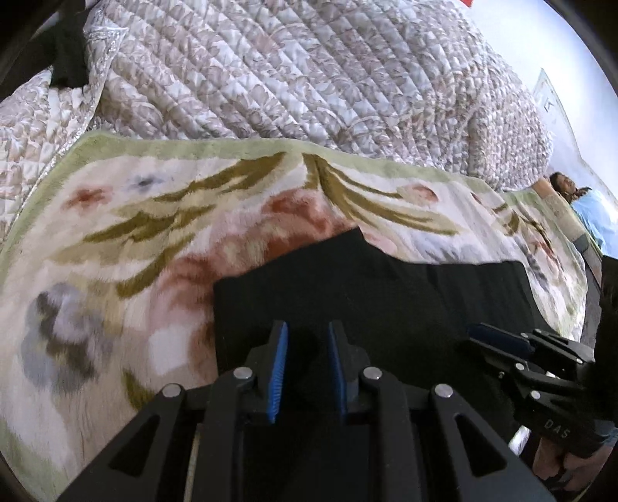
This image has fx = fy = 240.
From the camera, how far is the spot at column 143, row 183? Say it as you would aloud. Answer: Twenty-two centimetres.
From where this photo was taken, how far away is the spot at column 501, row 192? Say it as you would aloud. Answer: Sixty centimetres.
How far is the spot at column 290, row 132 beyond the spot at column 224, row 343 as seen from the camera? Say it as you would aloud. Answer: Twenty-five centimetres.
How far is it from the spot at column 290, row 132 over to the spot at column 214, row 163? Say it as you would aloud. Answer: Seventeen centimetres.
